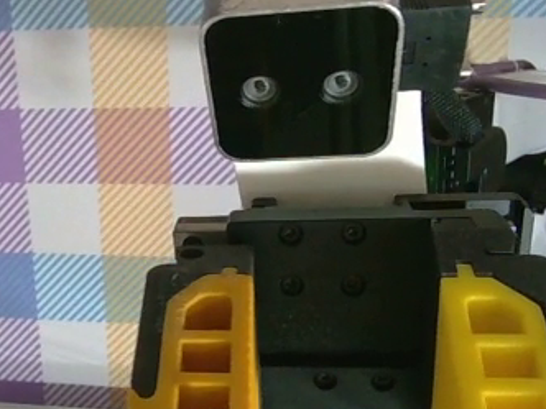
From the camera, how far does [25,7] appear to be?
68.3cm

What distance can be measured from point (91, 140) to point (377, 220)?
0.607 m

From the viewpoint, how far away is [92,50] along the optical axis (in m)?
0.696

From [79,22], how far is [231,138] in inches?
23.30

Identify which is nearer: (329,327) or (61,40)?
(329,327)

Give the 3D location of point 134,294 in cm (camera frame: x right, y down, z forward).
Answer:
(-16.9, 11.0, 77.1)

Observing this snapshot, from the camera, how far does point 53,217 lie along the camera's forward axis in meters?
0.748

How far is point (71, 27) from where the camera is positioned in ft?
2.260

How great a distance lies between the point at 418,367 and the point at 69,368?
0.707 metres

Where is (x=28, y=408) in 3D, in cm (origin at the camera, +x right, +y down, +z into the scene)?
(-28.4, 23.8, 71.9)

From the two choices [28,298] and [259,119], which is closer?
[259,119]

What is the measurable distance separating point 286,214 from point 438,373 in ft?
0.177

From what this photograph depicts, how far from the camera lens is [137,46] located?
2.278 feet

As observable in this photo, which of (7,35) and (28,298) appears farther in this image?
(28,298)

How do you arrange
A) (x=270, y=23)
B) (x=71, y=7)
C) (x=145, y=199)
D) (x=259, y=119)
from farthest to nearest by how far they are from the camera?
1. (x=145, y=199)
2. (x=71, y=7)
3. (x=259, y=119)
4. (x=270, y=23)

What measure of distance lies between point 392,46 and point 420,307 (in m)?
0.070

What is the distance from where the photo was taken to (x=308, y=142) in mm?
163

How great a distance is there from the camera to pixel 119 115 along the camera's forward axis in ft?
2.347

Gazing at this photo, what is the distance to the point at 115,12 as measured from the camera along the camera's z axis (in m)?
0.684

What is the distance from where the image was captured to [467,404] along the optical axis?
0.126 m

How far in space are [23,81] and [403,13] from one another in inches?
25.75

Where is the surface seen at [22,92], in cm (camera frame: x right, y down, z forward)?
(-28.7, -12.9, 70.9)

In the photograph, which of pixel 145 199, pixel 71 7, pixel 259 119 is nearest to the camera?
pixel 259 119
